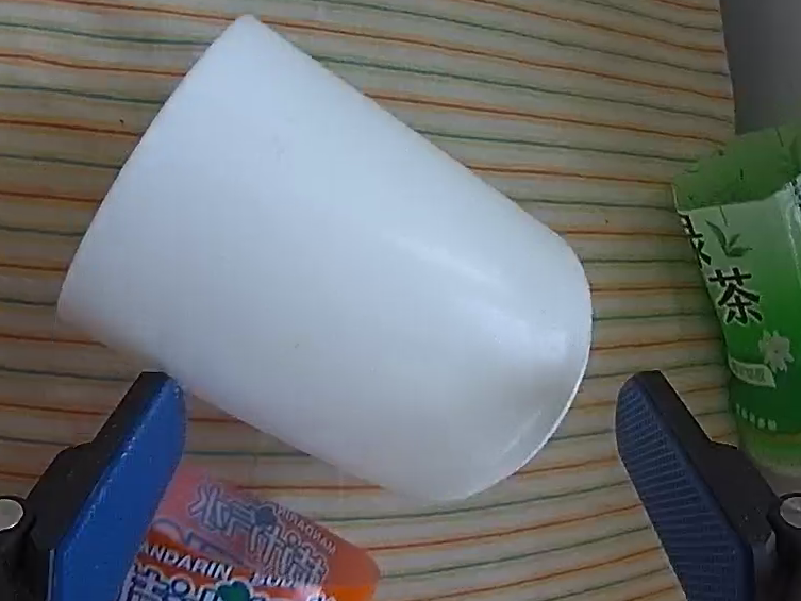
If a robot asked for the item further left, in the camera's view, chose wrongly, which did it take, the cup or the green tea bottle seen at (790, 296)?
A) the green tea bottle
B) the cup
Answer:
A) the green tea bottle
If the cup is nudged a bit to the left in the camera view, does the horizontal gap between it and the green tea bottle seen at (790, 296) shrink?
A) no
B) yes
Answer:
A) no
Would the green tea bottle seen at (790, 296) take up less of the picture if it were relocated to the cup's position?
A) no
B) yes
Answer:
A) no
